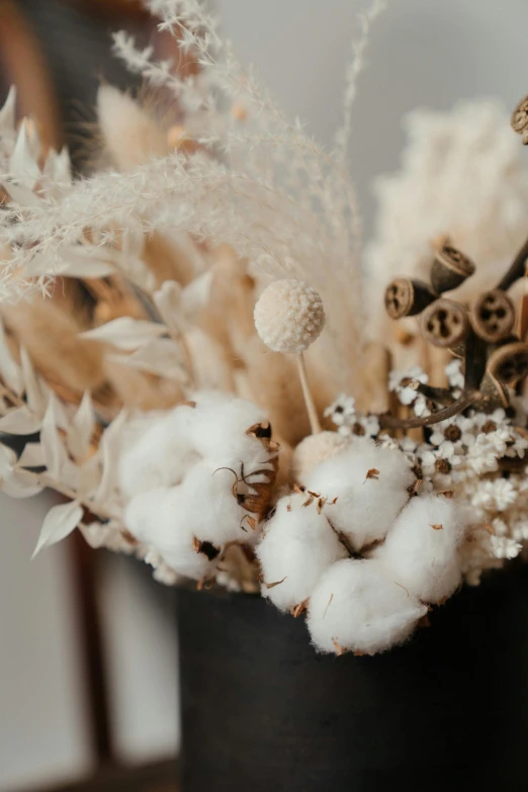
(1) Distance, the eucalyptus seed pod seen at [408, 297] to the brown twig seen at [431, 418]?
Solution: ~49 mm.
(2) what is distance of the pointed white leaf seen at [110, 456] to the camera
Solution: ~459 mm.
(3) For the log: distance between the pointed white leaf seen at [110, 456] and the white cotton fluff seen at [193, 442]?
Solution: ~49 mm.
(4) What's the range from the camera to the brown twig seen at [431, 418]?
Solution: ~419 mm.
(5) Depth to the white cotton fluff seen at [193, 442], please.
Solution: ~428 mm.
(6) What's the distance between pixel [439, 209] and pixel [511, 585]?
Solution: ~237 mm.
